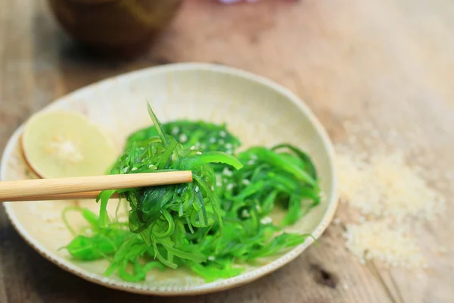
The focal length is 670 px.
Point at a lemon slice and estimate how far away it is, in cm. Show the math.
Pixel: (66, 145)
Edges: (22, 135), (116, 157)
Size in the image = sqrt((116 - 22)^2 + (157 - 135)^2) = 97 px
Physical size ≈ 5.1 cm
Depth = focal length * physical size / size in the image = 670 * 5.1 / 97 = 35.2 cm
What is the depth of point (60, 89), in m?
0.434
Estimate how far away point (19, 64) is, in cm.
45.3
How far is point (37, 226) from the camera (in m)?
0.323
